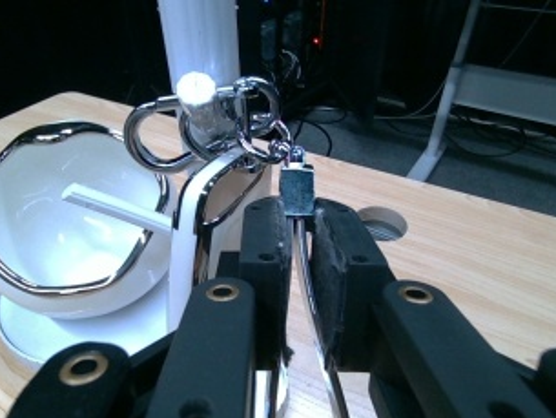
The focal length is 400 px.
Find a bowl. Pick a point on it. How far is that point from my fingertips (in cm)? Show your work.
Where the fingertips would meet: pixel (295, 241), depth: about 11.2 cm
Bowl: pixel (66, 260), depth: about 30.3 cm
Forward = object depth - fingertip depth = 30.3 - 11.2 = 19.1 cm
Right of the fingertips: about -16.0 cm
Down from the fingertips: about 2.5 cm
Total distance = sqrt(forward^2 + right^2 + down^2) = sqrt(19.1^2 + (-16.0)^2 + 2.5^2) = 25.0 cm
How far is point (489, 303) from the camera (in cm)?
29.5
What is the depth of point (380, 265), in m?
0.076
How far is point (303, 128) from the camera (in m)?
1.923
